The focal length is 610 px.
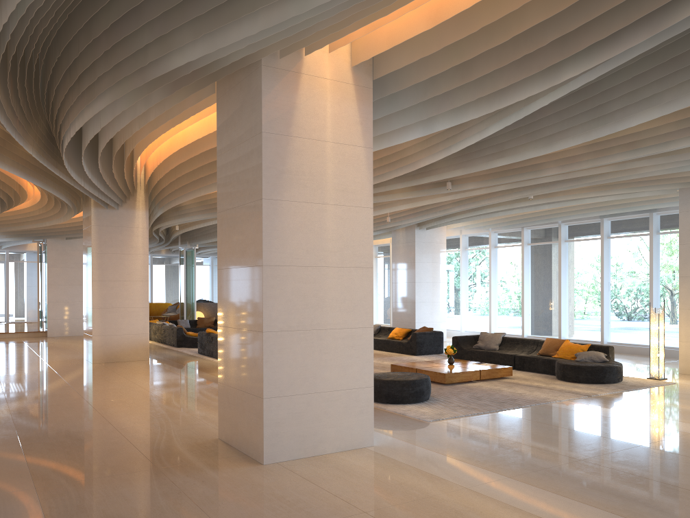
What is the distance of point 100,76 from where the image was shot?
20.3 ft

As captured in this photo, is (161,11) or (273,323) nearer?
(161,11)

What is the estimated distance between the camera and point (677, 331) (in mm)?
14191

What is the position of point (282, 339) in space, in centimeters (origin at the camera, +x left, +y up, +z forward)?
(60, -78, 581)

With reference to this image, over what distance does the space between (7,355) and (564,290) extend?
593 inches

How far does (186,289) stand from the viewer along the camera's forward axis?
25.9 metres

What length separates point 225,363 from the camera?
6.54 metres

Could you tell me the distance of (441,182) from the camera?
37.8 ft

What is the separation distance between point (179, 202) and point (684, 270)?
10.3 metres

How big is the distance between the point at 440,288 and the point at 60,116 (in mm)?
13537

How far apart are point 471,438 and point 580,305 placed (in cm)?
1127

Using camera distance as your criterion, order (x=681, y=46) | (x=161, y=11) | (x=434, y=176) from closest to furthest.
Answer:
1. (x=161, y=11)
2. (x=681, y=46)
3. (x=434, y=176)

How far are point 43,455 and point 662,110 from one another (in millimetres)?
7356

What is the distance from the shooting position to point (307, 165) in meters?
6.04

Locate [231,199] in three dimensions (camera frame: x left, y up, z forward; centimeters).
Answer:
(118, 62, 645)

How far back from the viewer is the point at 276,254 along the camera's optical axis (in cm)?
582

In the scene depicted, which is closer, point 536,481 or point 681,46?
point 536,481

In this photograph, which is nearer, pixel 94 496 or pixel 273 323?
pixel 94 496

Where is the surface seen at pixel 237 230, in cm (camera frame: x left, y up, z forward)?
(110, 28, 631)

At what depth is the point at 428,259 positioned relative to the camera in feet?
62.3

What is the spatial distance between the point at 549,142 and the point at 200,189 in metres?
6.89

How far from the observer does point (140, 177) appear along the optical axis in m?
13.3

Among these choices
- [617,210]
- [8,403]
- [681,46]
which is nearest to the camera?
[681,46]
